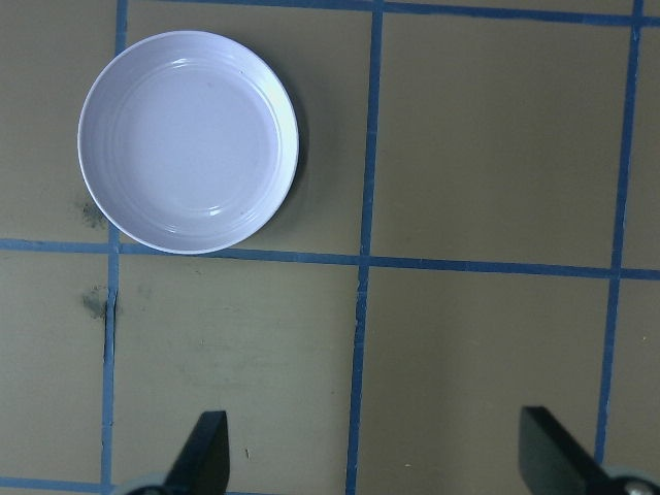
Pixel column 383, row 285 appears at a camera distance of 45.6 cm.
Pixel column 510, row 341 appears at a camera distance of 45.8 cm.
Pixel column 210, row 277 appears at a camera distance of 45.7 cm.
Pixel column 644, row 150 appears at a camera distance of 45.0 cm.
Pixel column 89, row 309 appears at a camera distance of 45.9 cm.
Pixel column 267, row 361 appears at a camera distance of 46.0 cm.
